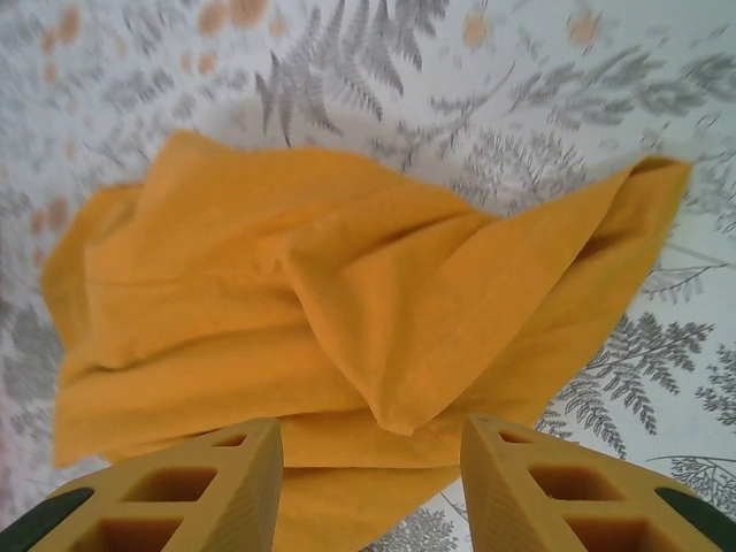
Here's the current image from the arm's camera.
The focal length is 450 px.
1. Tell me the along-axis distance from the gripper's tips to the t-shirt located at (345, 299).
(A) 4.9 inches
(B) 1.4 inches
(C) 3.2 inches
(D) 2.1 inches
(A) 4.9 inches
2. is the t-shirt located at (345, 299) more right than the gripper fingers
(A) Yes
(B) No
(B) No
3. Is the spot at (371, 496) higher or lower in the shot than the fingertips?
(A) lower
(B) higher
(A) lower
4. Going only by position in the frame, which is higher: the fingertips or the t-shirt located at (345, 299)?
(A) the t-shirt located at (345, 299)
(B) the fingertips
(A) the t-shirt located at (345, 299)
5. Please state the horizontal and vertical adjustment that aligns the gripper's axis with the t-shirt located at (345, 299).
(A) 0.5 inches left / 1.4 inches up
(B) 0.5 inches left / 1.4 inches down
(B) 0.5 inches left / 1.4 inches down
